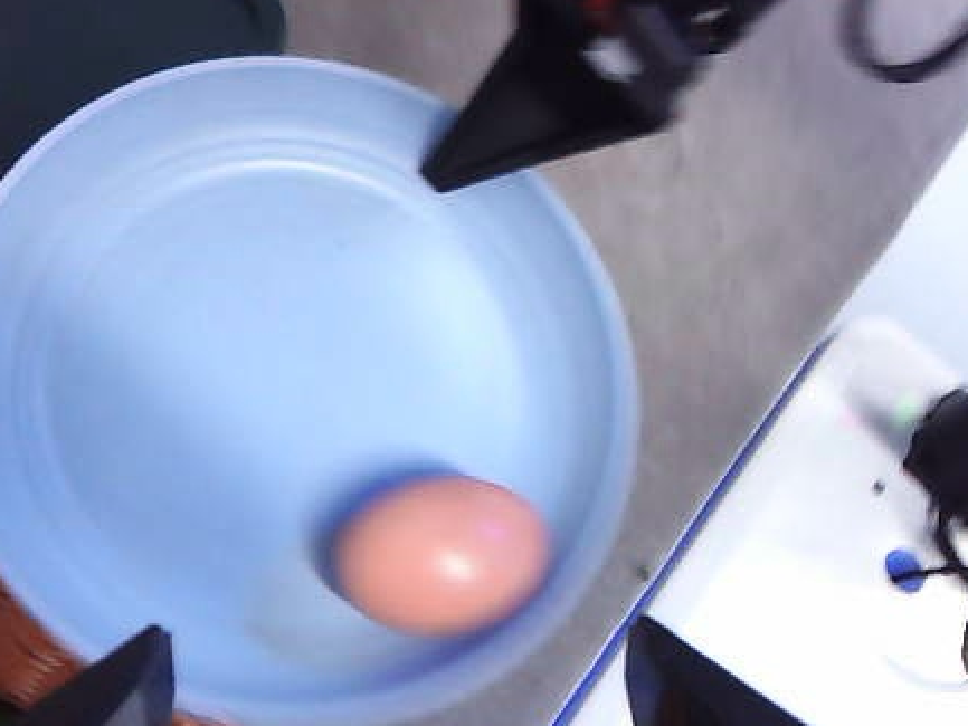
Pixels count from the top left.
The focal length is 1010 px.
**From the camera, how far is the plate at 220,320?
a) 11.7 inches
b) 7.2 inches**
a

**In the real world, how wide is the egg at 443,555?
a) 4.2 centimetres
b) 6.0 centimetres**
b

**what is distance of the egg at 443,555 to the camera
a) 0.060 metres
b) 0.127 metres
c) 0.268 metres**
c

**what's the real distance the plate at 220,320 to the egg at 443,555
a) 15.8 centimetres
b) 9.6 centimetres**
b

